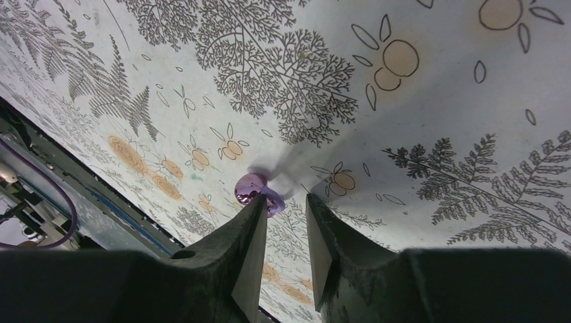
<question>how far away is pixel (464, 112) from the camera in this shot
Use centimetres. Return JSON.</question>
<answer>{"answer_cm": 8.4}</answer>
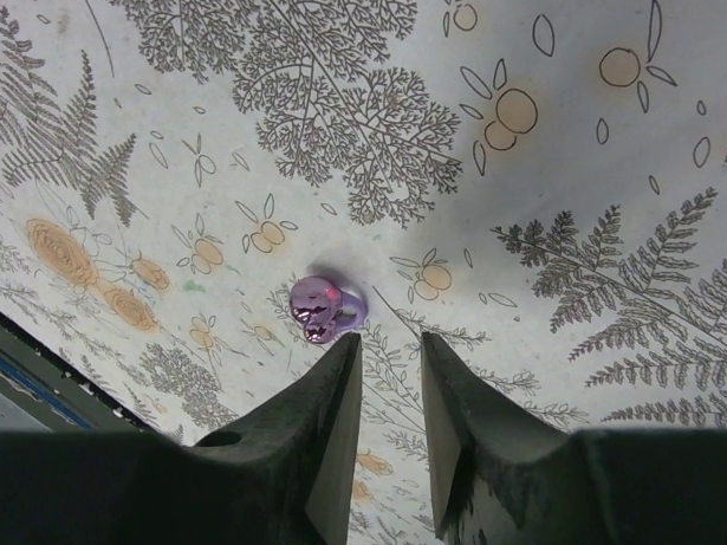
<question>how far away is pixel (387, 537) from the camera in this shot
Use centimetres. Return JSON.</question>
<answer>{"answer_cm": 30.6}</answer>
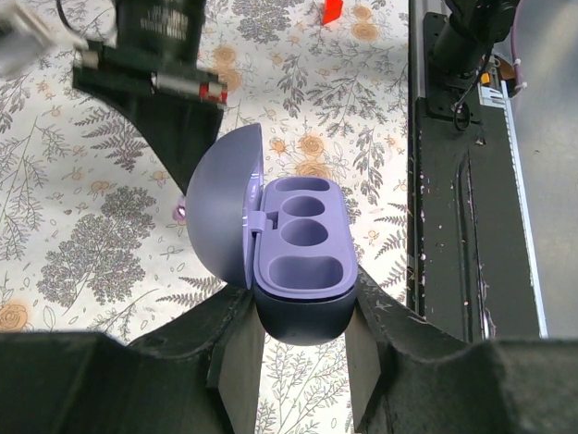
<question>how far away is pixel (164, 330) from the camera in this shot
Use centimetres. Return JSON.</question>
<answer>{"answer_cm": 8.2}</answer>
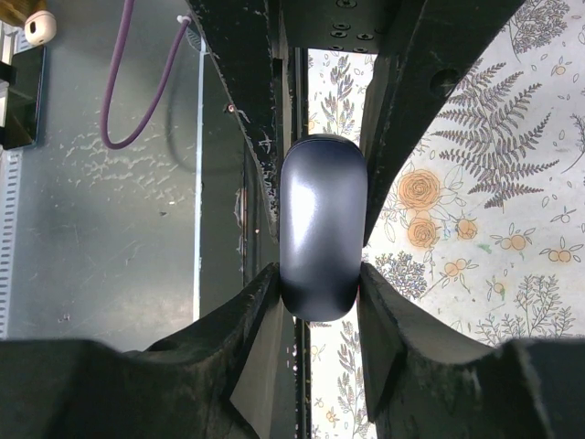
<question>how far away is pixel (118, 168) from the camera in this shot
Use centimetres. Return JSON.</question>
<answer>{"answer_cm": 54.4}</answer>
